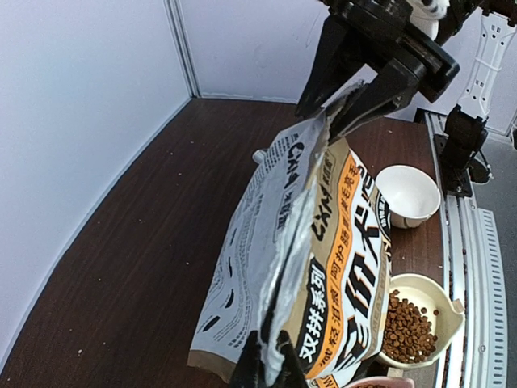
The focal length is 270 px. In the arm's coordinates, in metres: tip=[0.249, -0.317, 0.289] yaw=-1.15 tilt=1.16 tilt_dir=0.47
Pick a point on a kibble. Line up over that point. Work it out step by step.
Kibble: at (408, 343)
Spot straight below the gripper: (291, 385)
Gap right in the picture ≈ 0.151 m
Gap up in the picture ≈ 0.033 m
Picture right, in the arm's axes = (cos(yaw), sin(yaw)) = (cos(-1.15), sin(-1.15)) = (0.408, -0.913)
Picture up, in the arm's axes = (-sin(yaw), cos(yaw)) = (0.913, 0.408)
Move = gap right × picture right + gap up × picture up = 0.151 × (0.408, -0.913) + 0.033 × (0.913, 0.408) = (0.092, -0.124) m
New position = tip + move = (0.249, -0.317) + (0.092, -0.124) = (0.341, -0.441) m
Length of the move = √(0.092² + (-0.124)²) = 0.154 m
Lined up to begin with (within 0.02 m)? 0.154 ≥ 0.02, so no
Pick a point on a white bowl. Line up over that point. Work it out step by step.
White bowl: at (412, 194)
Spot straight below the gripper: (291, 385)
Gap right in the picture ≈ 0.232 m
Gap up in the picture ≈ 0.286 m
Picture right, in the arm's axes = (cos(yaw), sin(yaw)) = (cos(-1.15), sin(-1.15)) = (0.408, -0.913)
Picture up, in the arm's axes = (-sin(yaw), cos(yaw)) = (0.913, 0.408)
Move = gap right × picture right + gap up × picture up = 0.232 × (0.408, -0.913) + 0.286 × (0.913, 0.408) = (0.356, -0.095) m
New position = tip + move = (0.249, -0.317) + (0.356, -0.095) = (0.605, -0.412) m
Length of the move = √(0.356² + (-0.095)²) = 0.368 m
Lined up to begin with (within 0.02 m)? 0.368 ≥ 0.02, so no
